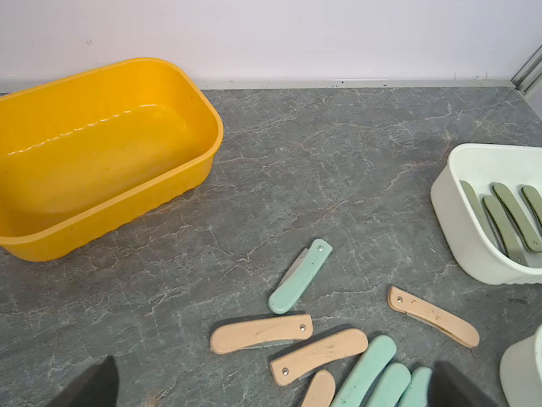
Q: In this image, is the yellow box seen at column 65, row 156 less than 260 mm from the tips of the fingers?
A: no
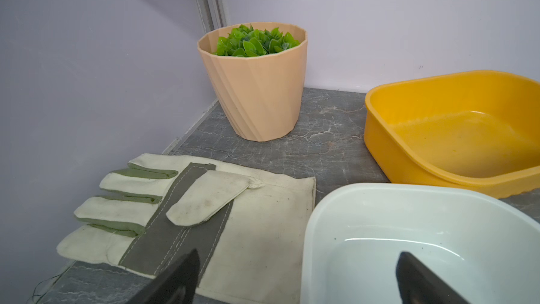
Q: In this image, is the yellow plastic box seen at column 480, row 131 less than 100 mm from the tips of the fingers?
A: no
